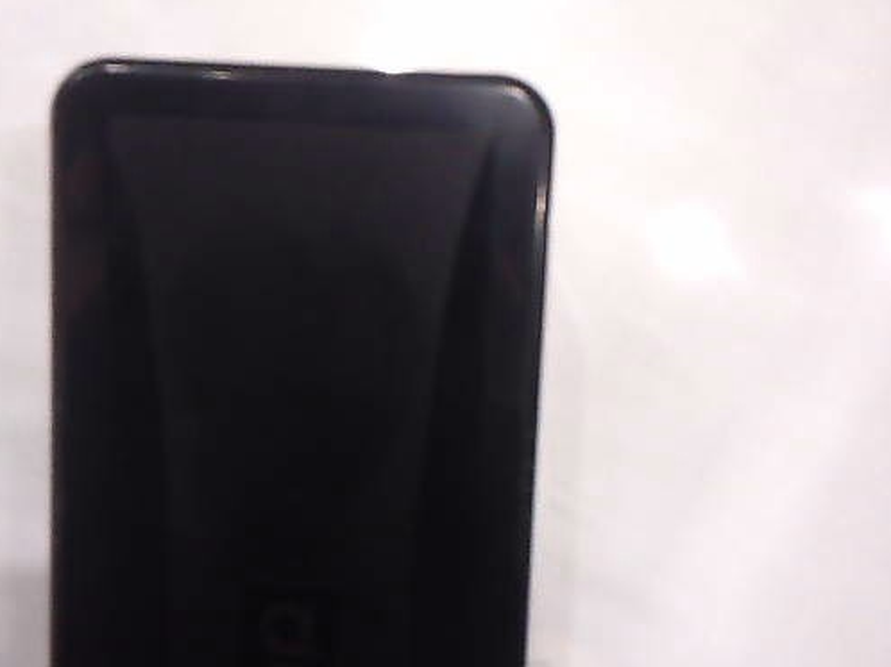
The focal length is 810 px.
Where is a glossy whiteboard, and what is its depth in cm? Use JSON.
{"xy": [736, 387], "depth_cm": 11.7}
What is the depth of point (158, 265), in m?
0.081
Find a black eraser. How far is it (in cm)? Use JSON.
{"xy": [297, 419], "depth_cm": 8.5}
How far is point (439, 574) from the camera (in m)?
0.088
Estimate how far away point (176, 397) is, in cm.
8.4
